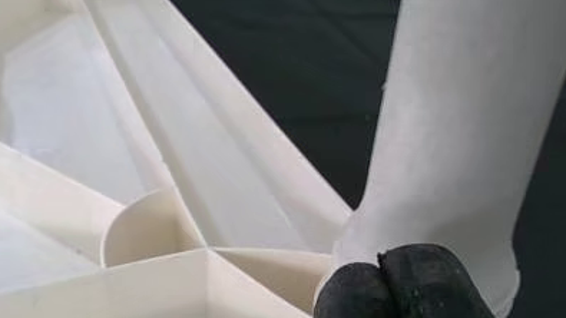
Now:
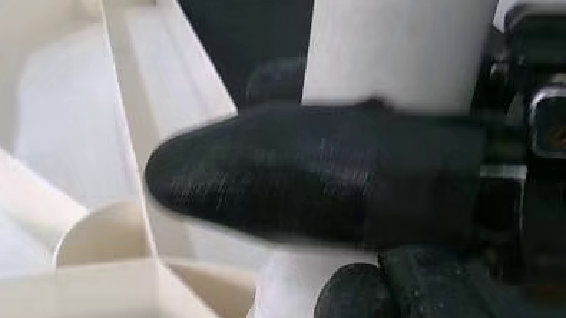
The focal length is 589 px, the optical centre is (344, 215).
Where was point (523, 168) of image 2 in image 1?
moved
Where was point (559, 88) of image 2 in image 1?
moved
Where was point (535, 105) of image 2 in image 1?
moved
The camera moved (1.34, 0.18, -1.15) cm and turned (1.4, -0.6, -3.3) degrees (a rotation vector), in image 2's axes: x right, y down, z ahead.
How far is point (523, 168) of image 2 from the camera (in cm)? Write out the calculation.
Same point in image 1: it moved, so can't triangulate
Estimated depth ≈ 10.2 cm
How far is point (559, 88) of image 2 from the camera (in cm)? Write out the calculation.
Same point in image 1: it moved, so can't triangulate
Estimated depth ≈ 10.1 cm
